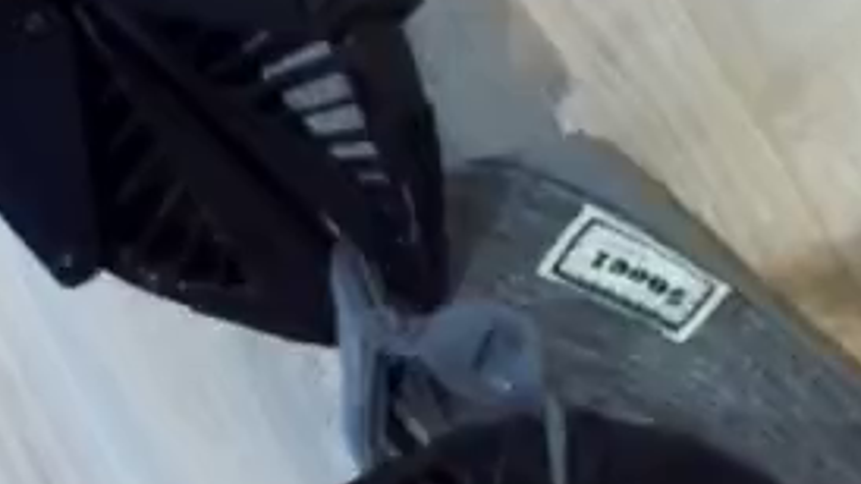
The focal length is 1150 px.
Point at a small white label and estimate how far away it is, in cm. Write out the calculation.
Position in the image: (608, 259)
Edge pixels: (561, 238), (712, 314)
Size in pixels = sqrt((712 - 561)^2 + (314 - 238)^2) = 169 px
Physical size: about 3.6 cm
Depth = focal length * physical size / size in pixels = 1150 * 3.6 / 169 = 24.5 cm
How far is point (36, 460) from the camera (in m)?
0.35
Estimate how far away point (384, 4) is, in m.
0.21
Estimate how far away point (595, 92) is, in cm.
28.8
